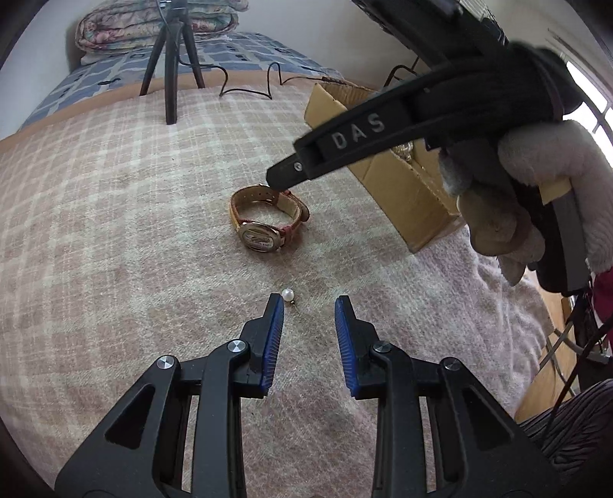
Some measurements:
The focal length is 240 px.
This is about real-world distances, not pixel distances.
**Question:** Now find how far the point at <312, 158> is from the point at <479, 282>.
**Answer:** 10.6 inches.

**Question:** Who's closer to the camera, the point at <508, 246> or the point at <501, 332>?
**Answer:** The point at <508, 246>.

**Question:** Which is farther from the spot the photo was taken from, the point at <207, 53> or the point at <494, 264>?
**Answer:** The point at <207, 53>.

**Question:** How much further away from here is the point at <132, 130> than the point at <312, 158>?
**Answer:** 5.1 inches.

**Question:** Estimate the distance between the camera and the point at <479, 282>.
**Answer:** 9.2 inches.

